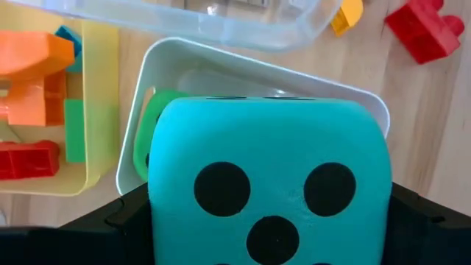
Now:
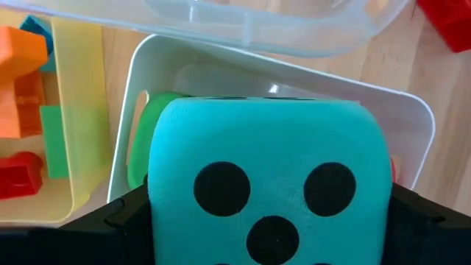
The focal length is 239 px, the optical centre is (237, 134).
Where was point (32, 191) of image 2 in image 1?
[50, 173]
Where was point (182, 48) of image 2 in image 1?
[184, 54]
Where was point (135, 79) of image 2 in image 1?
[146, 75]
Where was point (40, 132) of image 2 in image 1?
[62, 123]
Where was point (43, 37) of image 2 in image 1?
[72, 42]
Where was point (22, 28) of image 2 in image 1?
[56, 34]
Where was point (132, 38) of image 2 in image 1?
[143, 44]
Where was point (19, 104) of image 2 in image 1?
[46, 97]
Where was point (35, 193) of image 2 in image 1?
[53, 175]
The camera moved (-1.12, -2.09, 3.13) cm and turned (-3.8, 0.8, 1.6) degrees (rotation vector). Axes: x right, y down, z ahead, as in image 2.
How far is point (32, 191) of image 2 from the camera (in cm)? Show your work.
Same point in image 1: (50, 173)
Lens distortion: small
With the camera's turn undone = (50, 173) rotated by (3.8, -0.8, -1.6) degrees = (47, 162)
Parallax in y = 162 - 191 = -29 px
Pixels from centre = 162 - 134 = 28 px
Depth = (focal length * move down - pixels from centre * move ahead) / parallax = (239 * (-2.09) - 28 * 3.13) / (-29) = (-499.51 - 87.64) / (-29) = -587.15 / (-29) = 20.2 cm
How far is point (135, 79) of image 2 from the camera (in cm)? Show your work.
Same point in image 1: (146, 75)
Lens distortion: small
With the camera's turn undone = (146, 75) rotated by (3.8, -0.8, -1.6) degrees = (139, 60)
Parallax in y = 60 - 79 = -19 px
Pixels from centre = 60 - 134 = -74 px
Depth = (focal length * move down - pixels from centre * move ahead) / parallax = (239 * (-2.09) - (-74) * 3.13) / (-19) = (-499.51 - (-231.62)) / (-19) = -267.89 / (-19) = 14.1 cm
